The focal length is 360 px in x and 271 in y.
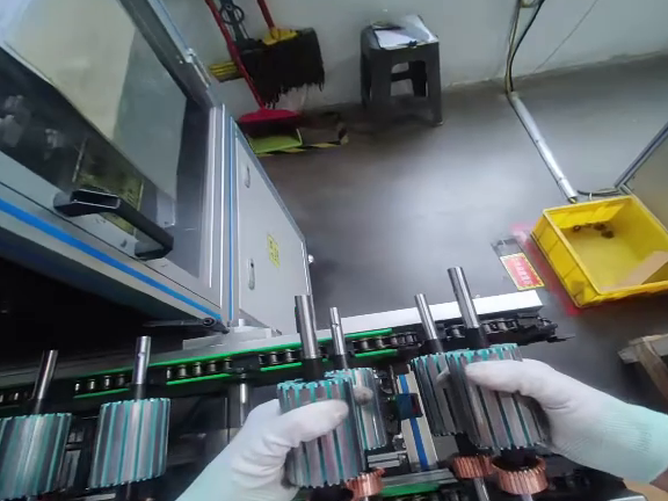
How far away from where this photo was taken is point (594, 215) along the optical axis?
1.337 meters

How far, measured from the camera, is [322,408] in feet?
0.670

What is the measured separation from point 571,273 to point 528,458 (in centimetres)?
124.3

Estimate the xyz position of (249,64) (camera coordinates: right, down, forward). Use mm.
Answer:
(-337, -1015, 1778)

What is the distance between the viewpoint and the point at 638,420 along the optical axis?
0.179 metres

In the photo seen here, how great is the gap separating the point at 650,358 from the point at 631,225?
653mm

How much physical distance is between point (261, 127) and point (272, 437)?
6.671 feet

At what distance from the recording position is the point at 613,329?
3.725 ft

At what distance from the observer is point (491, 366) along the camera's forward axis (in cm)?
20.3

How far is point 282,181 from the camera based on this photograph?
2.068m

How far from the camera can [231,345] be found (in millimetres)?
425

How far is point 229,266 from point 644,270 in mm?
1368

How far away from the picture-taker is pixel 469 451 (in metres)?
0.246

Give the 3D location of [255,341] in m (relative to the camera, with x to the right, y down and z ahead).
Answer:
(-0.093, 0.148, 0.435)

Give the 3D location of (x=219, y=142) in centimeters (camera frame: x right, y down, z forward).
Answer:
(-21.4, -26.7, 79.0)

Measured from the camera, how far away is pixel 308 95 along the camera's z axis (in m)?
2.058

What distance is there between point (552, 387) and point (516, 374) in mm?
25
